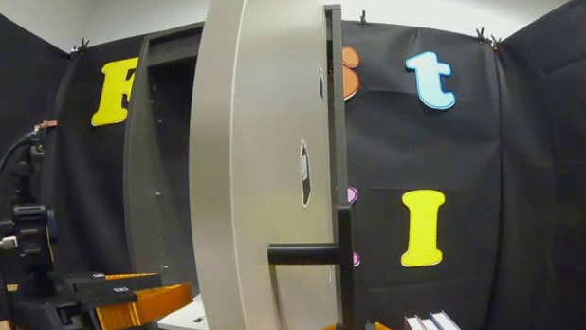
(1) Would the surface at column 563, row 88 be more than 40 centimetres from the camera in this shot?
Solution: Yes.
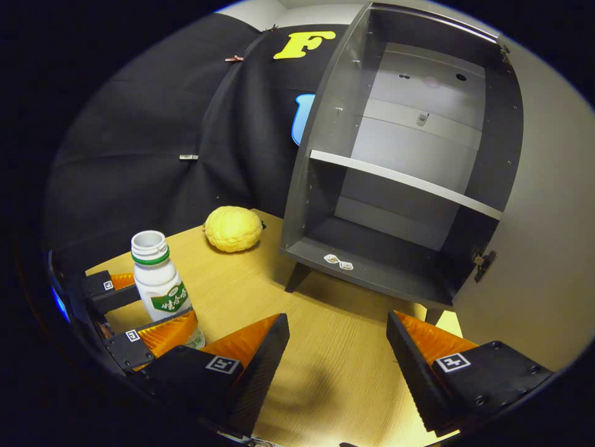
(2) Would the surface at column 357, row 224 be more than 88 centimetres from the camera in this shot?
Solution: No.
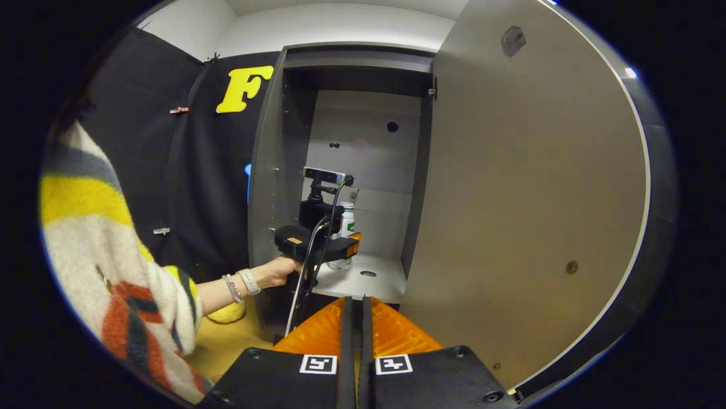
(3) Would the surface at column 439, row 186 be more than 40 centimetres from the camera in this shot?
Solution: No.
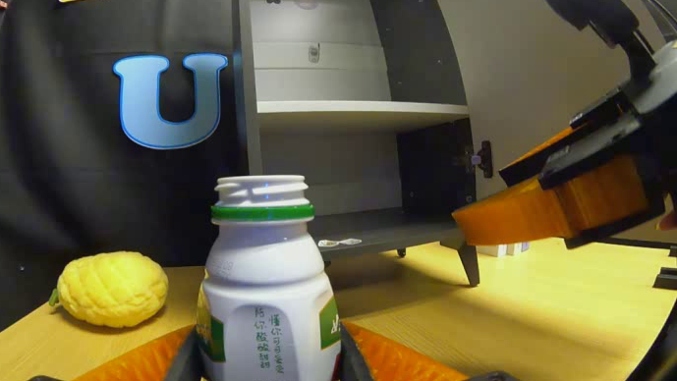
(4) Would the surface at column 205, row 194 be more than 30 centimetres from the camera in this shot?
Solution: Yes.
